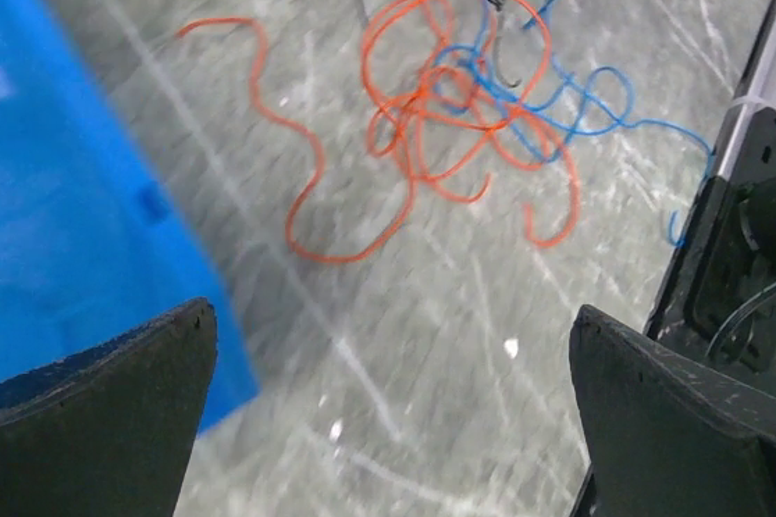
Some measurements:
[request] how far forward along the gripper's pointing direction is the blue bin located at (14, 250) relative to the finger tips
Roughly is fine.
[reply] 76mm
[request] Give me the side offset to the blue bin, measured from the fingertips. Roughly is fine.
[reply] 167mm left
